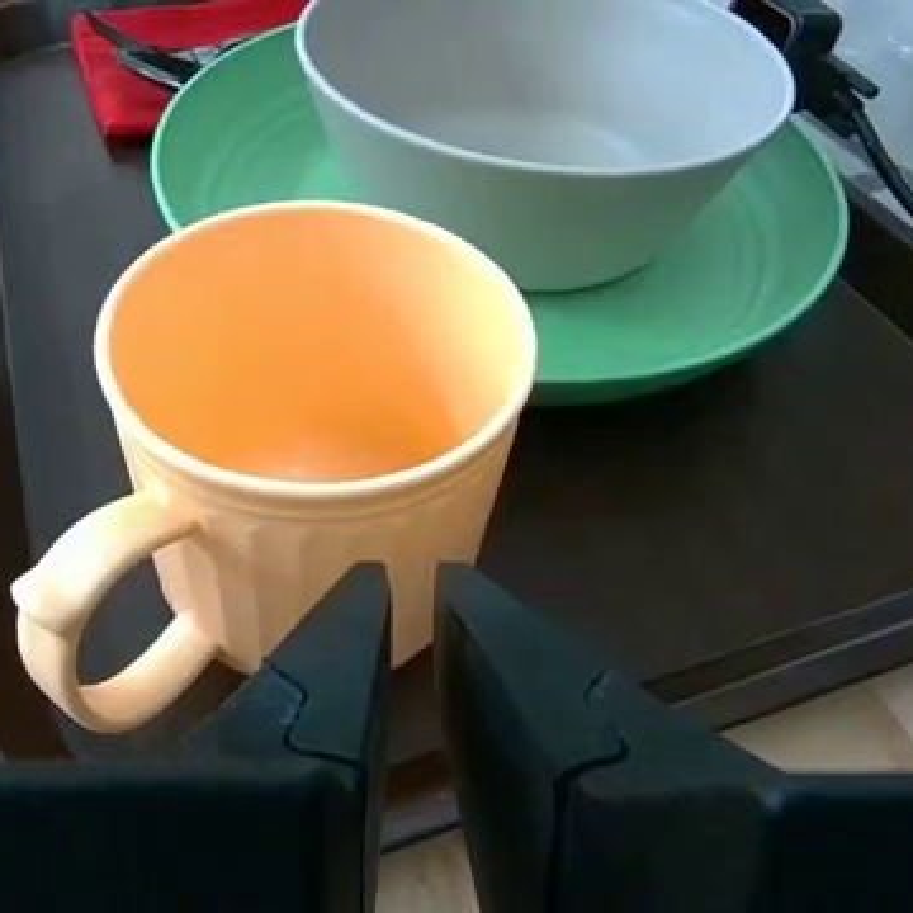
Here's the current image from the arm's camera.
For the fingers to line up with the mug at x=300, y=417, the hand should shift 2.3 centimeters to the left.
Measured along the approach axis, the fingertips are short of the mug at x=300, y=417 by 12.1 centimeters.
